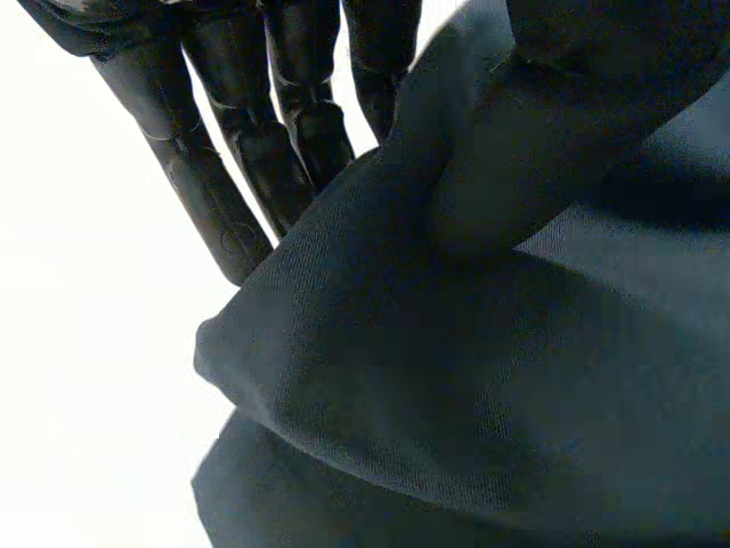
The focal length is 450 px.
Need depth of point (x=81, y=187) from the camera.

about 45.6 centimeters

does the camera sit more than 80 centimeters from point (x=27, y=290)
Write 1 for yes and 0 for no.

0

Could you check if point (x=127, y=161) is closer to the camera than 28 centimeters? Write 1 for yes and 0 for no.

0

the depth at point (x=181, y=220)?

about 50.5 centimeters

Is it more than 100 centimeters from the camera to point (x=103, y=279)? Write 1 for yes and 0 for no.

0

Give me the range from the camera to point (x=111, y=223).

about 47.3 centimeters

